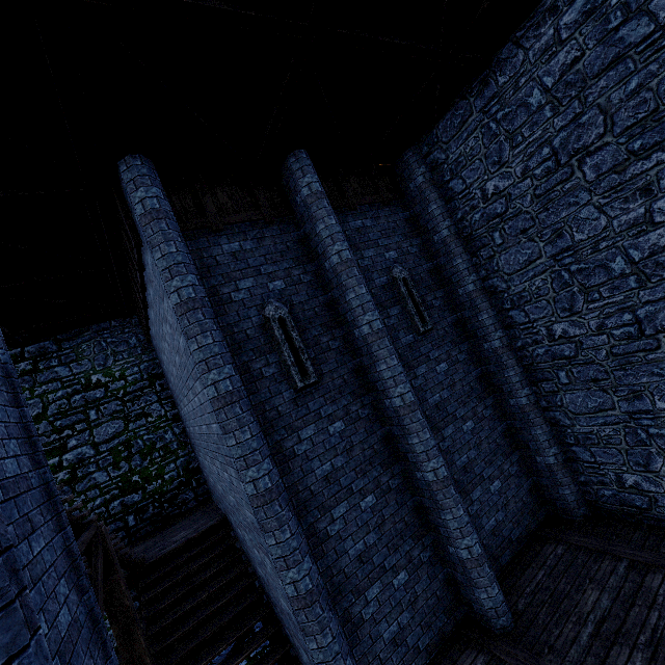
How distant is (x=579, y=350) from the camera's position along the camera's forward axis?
273 inches

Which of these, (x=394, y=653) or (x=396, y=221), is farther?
(x=396, y=221)

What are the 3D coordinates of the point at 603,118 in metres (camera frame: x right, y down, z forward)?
(4.52, -3.56, 5.55)

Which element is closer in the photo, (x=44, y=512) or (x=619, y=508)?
(x=44, y=512)

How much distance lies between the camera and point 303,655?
17.3ft

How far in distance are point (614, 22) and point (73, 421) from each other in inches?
606

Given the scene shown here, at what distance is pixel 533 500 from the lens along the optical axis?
8203mm

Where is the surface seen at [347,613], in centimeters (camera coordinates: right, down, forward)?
(25, 473, 559)

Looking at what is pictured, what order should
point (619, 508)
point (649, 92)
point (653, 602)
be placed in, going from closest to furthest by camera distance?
1. point (649, 92)
2. point (653, 602)
3. point (619, 508)

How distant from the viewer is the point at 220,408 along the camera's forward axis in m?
4.84

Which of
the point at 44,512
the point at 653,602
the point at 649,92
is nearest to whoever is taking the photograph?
the point at 44,512

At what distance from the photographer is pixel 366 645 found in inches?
220

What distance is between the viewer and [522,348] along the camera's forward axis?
312 inches

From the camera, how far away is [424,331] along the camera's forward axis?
793cm

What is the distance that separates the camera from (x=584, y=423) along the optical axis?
7.30 m

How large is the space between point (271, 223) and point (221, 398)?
382 cm

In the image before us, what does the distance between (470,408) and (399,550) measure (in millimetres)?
3534

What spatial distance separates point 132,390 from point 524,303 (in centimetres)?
1198

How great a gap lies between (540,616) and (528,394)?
4227 mm

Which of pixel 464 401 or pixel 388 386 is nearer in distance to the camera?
pixel 388 386

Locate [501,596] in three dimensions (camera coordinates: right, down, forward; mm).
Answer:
(3075, 4815, 6055)

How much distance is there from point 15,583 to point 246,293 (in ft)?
16.9

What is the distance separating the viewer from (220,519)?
8727 millimetres
